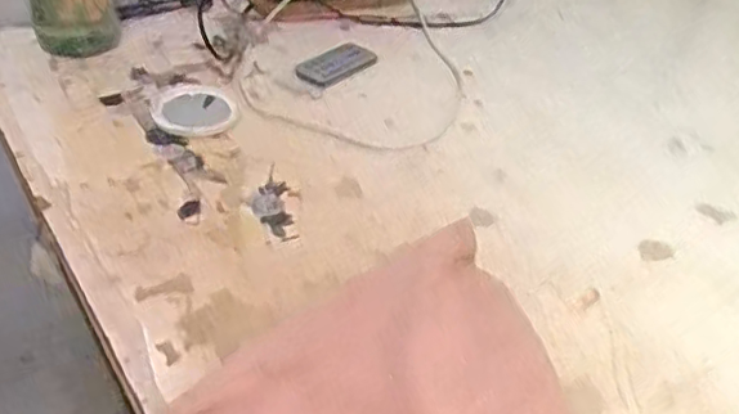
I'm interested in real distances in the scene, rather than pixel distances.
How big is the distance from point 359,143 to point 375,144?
0.013m

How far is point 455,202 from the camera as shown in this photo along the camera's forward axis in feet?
1.842

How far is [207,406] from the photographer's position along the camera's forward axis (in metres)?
0.379

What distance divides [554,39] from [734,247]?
1.102 feet

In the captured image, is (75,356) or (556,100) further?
(75,356)

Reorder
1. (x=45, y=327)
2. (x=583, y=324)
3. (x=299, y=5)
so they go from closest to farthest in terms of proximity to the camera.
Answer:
(x=583, y=324)
(x=299, y=5)
(x=45, y=327)

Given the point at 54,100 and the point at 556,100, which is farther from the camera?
the point at 556,100

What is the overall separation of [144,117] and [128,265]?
179 mm

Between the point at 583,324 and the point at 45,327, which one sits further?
the point at 45,327

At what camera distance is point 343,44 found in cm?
74.8

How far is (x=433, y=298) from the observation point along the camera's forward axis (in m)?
0.445

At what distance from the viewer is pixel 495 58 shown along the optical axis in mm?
761

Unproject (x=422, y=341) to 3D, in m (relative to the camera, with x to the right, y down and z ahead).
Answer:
(0.031, 0.078, 0.423)

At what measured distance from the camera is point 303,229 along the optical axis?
524 millimetres

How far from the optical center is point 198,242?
50.1 centimetres

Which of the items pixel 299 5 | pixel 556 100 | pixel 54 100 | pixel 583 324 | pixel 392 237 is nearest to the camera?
pixel 583 324

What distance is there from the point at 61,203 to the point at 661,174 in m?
0.483

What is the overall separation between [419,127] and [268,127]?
0.131 metres

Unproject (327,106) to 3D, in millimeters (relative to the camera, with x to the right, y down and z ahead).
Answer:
(-38, -91, 653)

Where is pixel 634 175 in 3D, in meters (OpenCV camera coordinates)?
(0.226, -0.027, 0.619)

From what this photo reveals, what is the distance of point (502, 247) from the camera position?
20.58 inches

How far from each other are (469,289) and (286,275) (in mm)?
120

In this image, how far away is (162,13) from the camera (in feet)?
2.541
